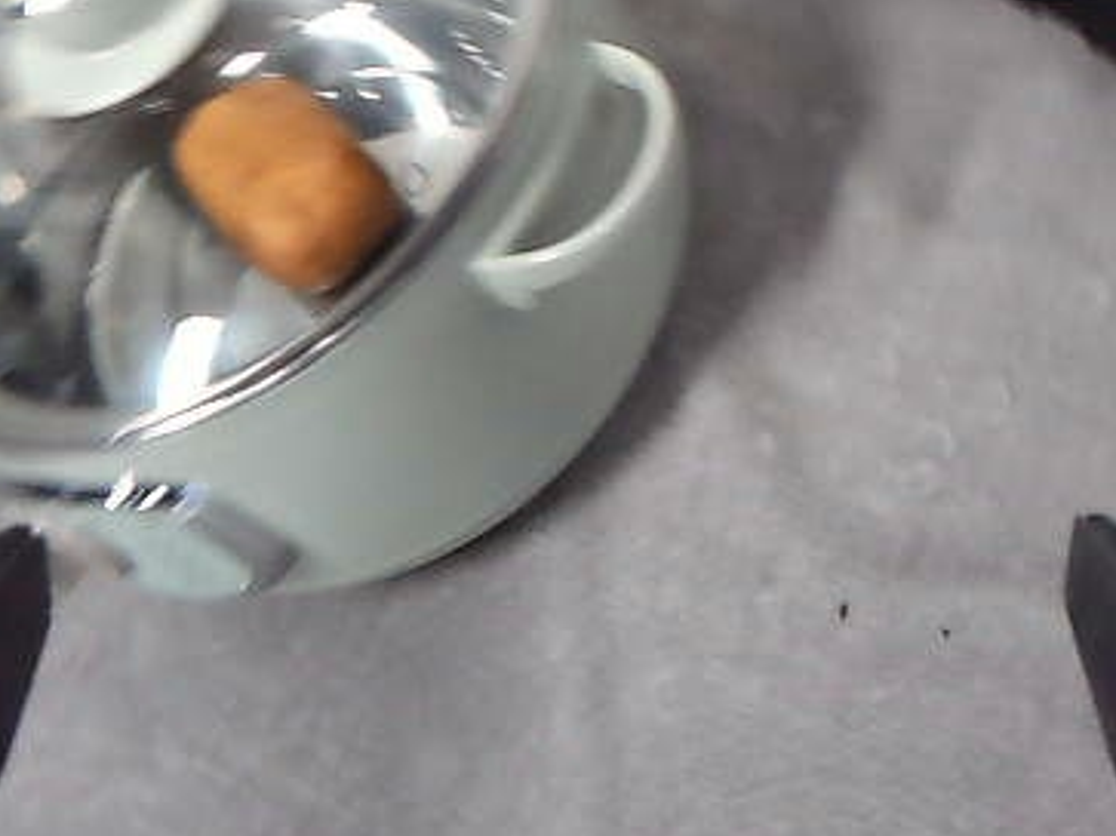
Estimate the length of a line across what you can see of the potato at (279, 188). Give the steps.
Actual size: about 5.2 cm
Edges: (225, 237), (349, 127)
Size in the image = sqrt((349 - 225)^2 + (237 - 127)^2) = 166 px
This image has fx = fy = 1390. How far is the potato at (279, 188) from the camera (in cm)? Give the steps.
Distance from the camera = focal length * actual size / size in the image = 1390 * 5.2 / 166 = 43.5 cm
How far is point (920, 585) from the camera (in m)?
0.39
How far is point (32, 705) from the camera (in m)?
0.48
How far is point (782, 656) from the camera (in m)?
0.39
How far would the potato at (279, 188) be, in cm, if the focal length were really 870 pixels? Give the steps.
Distance from the camera = focal length * actual size / size in the image = 870 * 5.2 / 166 = 27.3 cm
